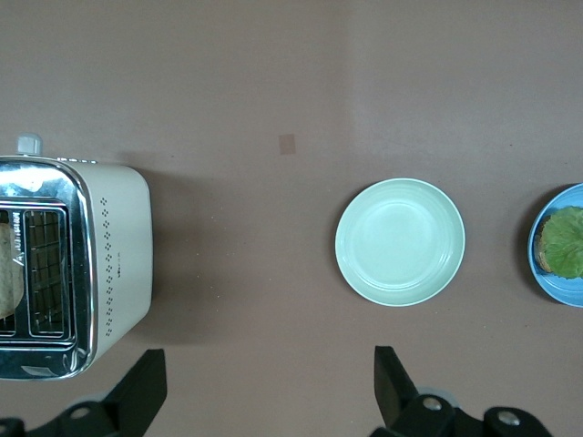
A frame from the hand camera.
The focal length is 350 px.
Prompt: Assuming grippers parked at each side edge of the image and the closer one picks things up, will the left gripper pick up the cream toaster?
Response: Yes.

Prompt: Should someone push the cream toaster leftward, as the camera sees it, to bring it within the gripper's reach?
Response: No.

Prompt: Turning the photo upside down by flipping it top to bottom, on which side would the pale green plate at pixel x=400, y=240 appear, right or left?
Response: Right.

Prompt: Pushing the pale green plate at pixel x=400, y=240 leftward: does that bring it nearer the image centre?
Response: Yes.

